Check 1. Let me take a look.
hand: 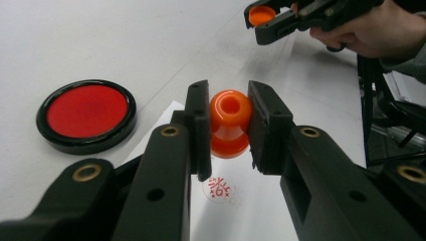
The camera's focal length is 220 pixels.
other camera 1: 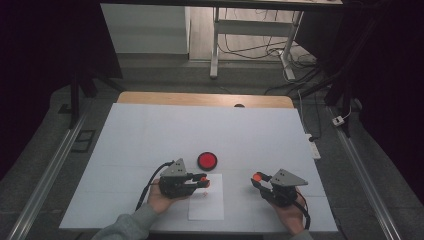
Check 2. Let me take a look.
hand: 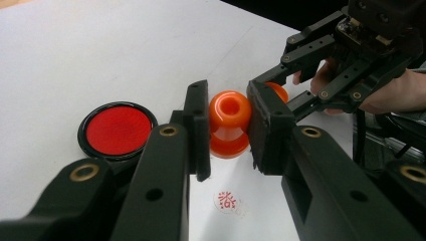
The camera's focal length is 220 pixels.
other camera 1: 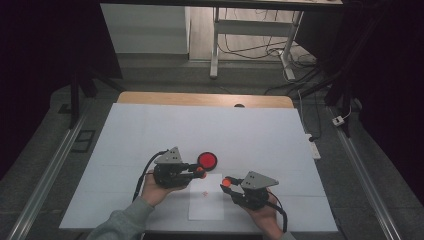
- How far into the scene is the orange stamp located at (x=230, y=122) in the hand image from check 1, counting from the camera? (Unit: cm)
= 9.4
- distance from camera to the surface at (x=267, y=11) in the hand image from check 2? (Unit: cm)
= 50.2
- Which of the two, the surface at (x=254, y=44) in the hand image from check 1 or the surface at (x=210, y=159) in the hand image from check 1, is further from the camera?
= surface at (x=254, y=44) in the hand image from check 1
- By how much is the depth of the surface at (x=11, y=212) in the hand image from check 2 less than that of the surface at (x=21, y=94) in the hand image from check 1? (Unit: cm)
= 2.8
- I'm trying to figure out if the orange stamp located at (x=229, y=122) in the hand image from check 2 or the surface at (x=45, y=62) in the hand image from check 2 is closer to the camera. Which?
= orange stamp located at (x=229, y=122) in the hand image from check 2
